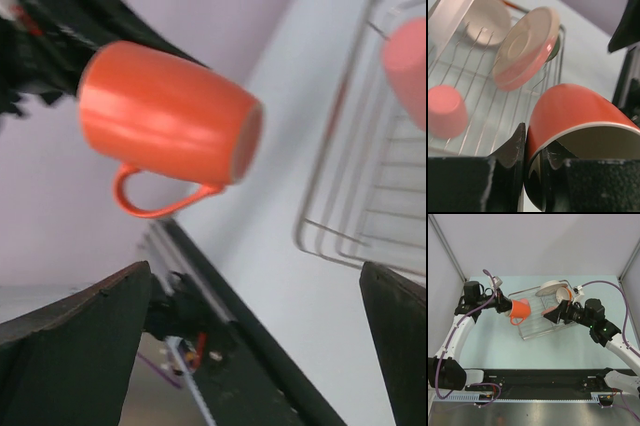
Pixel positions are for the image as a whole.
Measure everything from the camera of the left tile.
1. What depth would a depth sensor at the camera report for the mug located at (167,117)? Report lengths in m. Roughly is fine. Reply in plain English.
The z-distance from the camera to the mug located at (167,117) is 0.22m.
2. What about the rack located at (336,244), within 0.2m of the jaw tips? (yes/no)
No
3. What lateral offset separates the mug located at (167,117) from the gripper's fingertips? Report lengths in m. Roughly is fine. Reply in plain English.
The horizontal offset in the image from the tool tip to the mug located at (167,117) is 0.05m to the left.
